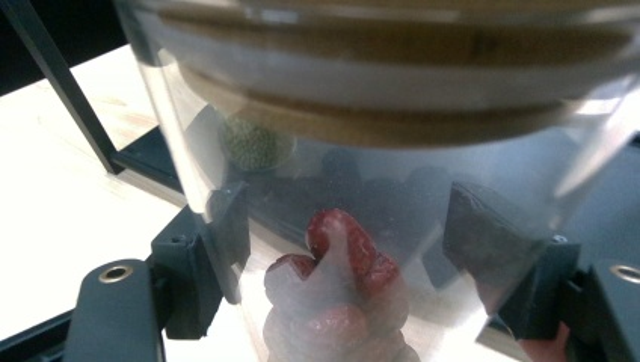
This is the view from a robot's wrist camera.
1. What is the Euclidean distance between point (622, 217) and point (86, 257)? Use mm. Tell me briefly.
Roughly 314 mm.
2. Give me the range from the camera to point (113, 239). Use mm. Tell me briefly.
Somewhere near 196 mm.
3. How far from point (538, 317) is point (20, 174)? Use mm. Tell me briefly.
Close to 319 mm.
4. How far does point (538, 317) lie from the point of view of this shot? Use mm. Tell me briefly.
Looks like 71 mm.
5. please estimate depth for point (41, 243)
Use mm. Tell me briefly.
Around 194 mm.
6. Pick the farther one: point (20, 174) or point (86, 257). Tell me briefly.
The more distant is point (20, 174).
